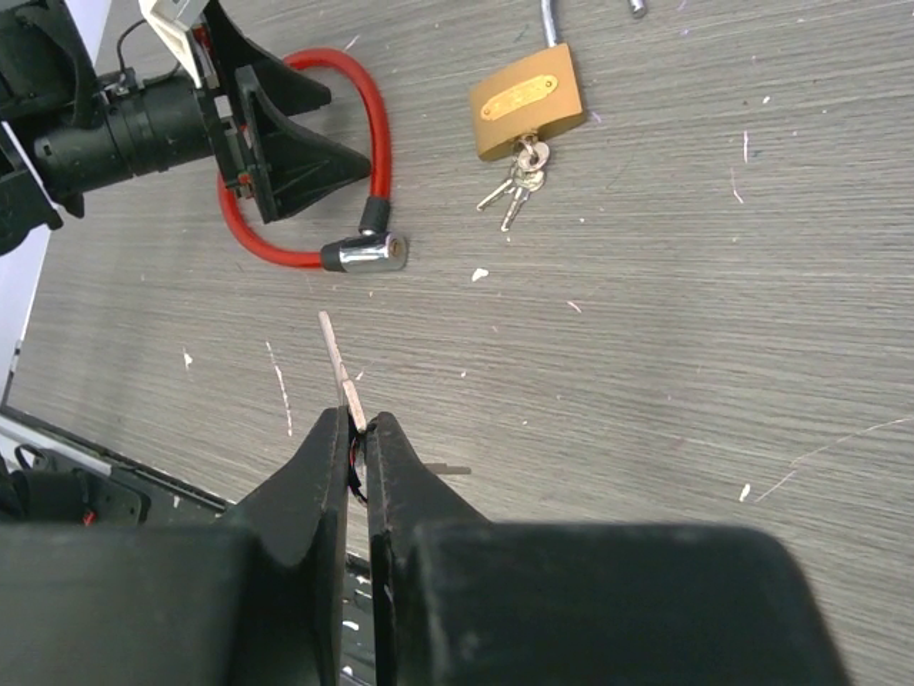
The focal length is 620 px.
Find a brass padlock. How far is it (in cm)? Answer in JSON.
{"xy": [524, 100], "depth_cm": 36.8}
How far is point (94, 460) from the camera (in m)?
0.58
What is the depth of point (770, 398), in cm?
28.2
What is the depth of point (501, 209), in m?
0.38
